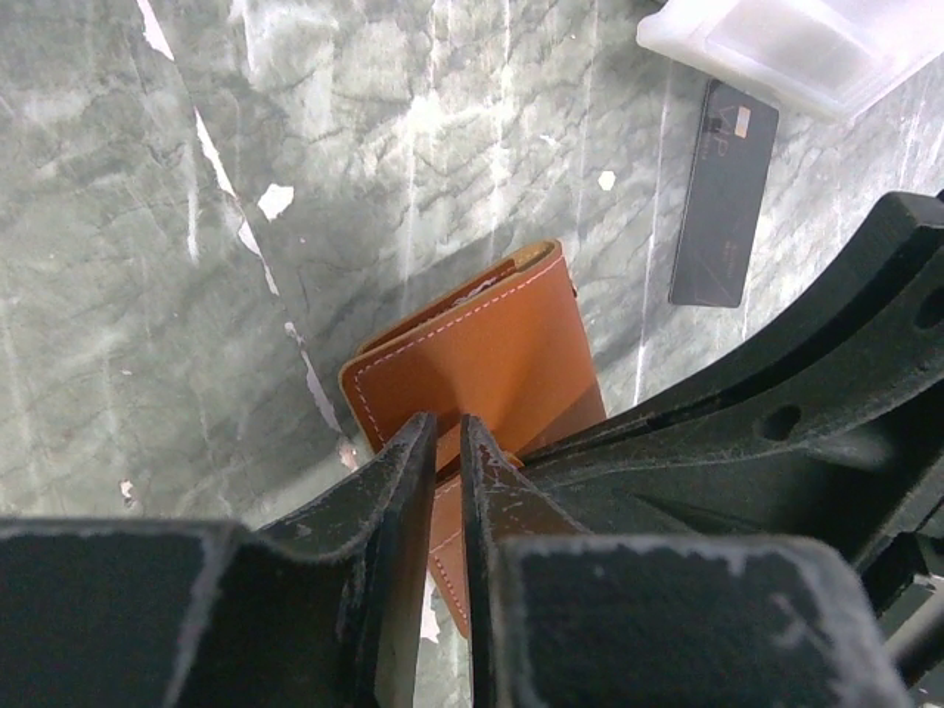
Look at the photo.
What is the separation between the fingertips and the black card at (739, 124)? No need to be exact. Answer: Around 18 centimeters.
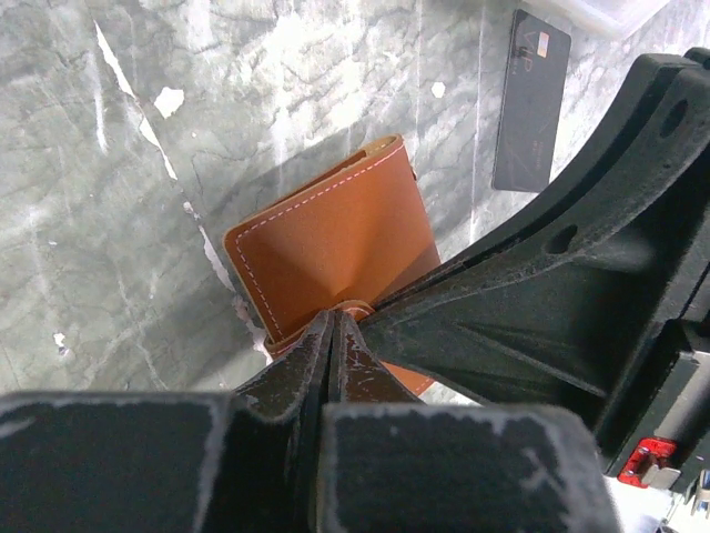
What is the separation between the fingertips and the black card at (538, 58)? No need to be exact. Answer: Around 17 centimeters.
